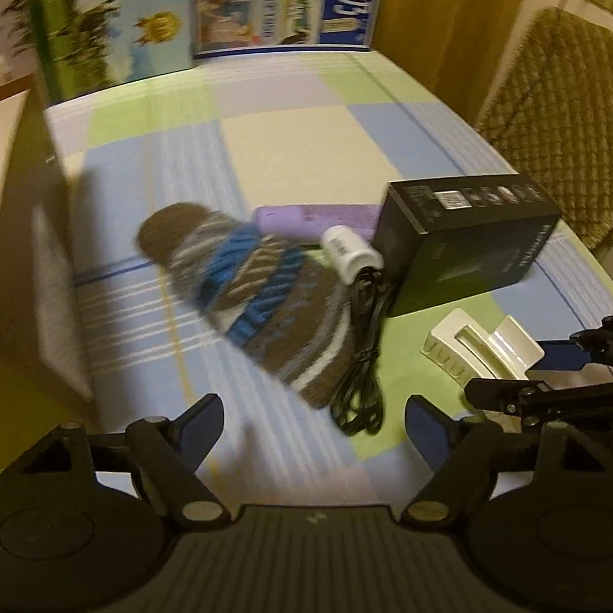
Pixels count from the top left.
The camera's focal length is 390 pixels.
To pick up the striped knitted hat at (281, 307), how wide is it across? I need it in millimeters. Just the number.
69
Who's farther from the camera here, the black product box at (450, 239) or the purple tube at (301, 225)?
purple tube
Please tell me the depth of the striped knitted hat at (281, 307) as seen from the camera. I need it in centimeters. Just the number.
20.5
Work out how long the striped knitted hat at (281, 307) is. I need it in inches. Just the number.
5.4
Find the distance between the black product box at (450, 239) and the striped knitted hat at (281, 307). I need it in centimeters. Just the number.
10.1
